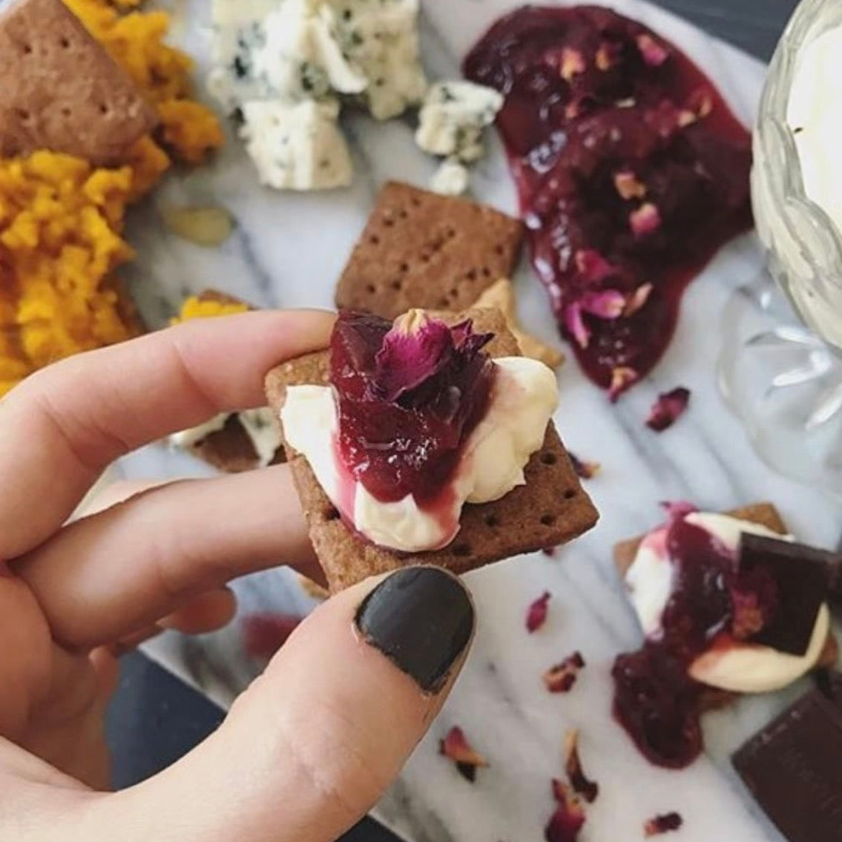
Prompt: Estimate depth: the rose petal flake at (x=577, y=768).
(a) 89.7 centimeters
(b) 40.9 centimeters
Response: b

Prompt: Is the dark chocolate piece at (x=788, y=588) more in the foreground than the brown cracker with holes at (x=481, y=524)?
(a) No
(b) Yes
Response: a

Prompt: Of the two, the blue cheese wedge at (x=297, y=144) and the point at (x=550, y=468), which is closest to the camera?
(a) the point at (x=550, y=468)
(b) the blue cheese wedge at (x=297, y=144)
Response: a

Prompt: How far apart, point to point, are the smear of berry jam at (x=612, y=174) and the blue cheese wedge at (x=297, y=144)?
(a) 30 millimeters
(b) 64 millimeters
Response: b

